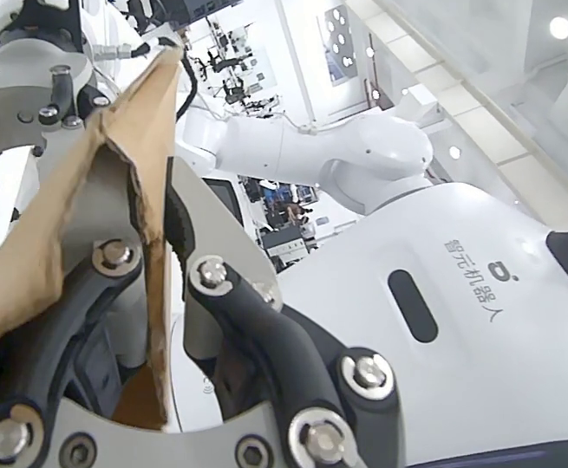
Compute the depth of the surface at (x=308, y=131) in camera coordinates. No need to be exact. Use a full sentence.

Seen from the camera, the surface at (x=308, y=131) lies at a depth of 0.6 metres.

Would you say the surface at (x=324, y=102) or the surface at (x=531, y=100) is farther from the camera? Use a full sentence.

Of the surface at (x=324, y=102) and the surface at (x=531, y=100), the camera is farther from the surface at (x=324, y=102).

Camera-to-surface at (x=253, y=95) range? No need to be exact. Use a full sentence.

From the viewpoint of this photo, the surface at (x=253, y=95) is 6.3 metres away.

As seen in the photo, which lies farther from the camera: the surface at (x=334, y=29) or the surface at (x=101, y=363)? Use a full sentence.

Between the surface at (x=334, y=29) and the surface at (x=101, y=363), the object deeper in the scene is the surface at (x=334, y=29).

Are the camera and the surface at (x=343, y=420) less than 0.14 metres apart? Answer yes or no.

Yes.

